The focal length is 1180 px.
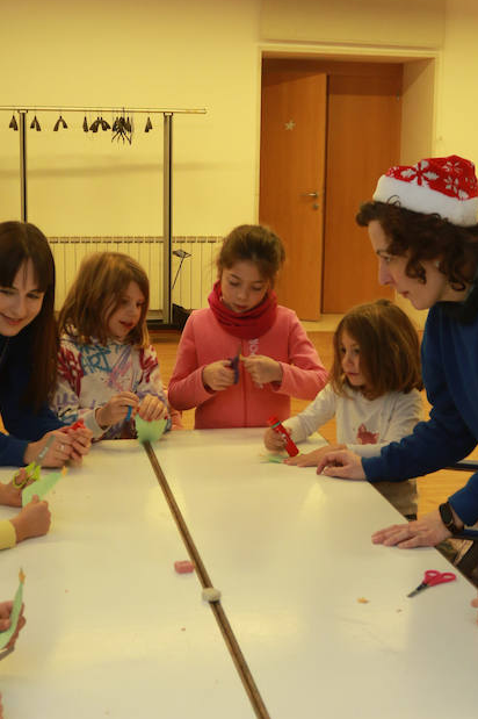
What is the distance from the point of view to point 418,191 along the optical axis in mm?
2398

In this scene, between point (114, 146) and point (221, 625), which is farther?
point (114, 146)

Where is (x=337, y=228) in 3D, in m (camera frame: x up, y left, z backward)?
(1.19, -0.89, -10.75)

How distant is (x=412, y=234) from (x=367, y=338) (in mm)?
859

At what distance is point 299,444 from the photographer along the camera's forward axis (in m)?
3.21

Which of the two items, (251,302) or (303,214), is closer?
(251,302)

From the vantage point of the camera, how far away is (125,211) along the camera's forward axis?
31.9 feet

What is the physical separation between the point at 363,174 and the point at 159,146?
6.79ft

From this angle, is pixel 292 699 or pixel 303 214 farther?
pixel 303 214

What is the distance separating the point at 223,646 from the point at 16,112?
7.98 meters

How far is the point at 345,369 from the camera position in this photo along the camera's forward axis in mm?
3288

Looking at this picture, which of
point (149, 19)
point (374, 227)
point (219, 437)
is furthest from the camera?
point (149, 19)

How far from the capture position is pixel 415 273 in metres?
2.40

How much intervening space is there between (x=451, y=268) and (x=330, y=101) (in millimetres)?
8473

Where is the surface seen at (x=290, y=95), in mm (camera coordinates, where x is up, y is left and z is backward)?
(2292, -452, -10334)

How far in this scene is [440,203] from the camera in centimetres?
238

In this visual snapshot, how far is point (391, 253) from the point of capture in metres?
2.40

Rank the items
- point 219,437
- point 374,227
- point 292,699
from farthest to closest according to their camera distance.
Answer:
point 219,437
point 374,227
point 292,699

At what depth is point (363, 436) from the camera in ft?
10.8

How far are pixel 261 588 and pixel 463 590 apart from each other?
36cm

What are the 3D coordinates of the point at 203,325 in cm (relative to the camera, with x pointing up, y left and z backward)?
(10, 11, -360)

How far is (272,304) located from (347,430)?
1.49 feet

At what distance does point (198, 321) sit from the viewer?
3621 millimetres
